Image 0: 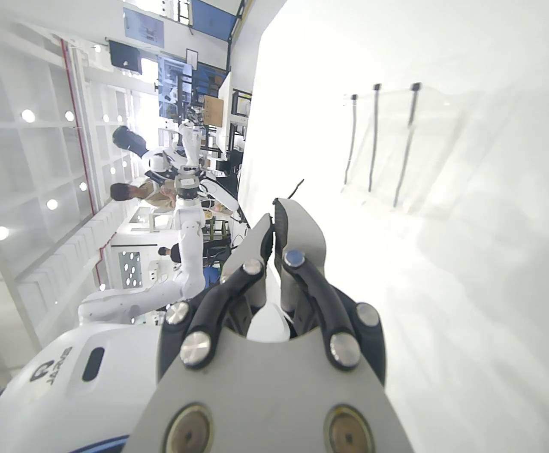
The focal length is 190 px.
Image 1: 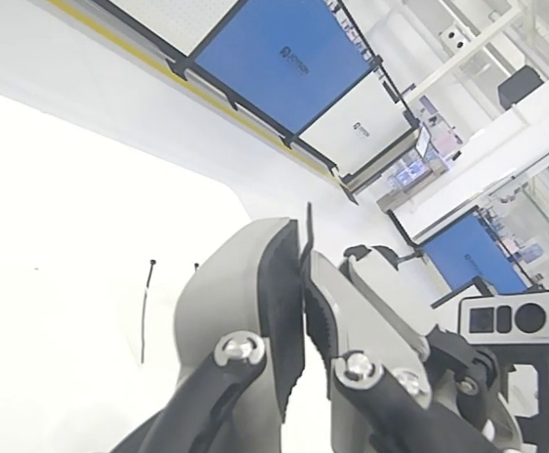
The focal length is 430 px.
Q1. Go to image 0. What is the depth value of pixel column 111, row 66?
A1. It's roughly 363.3 cm from the lens.

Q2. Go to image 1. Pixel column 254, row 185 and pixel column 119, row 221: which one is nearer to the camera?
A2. The nearer one is pixel column 119, row 221.

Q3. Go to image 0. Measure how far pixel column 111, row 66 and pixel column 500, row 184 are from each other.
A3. Roughly 568.0 cm in a straight line.

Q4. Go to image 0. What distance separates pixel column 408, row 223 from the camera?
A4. Looks like 16.7 cm.

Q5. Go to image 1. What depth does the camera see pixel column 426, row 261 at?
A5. Depth: 364.6 cm.

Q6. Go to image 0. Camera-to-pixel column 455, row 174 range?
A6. Approximately 13.7 cm.

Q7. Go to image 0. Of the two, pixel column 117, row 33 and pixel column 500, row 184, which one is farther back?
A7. Looks like pixel column 117, row 33.

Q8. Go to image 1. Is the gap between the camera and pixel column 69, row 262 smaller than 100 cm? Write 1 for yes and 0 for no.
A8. 1

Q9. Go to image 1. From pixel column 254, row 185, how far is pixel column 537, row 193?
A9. 363.8 cm or so.

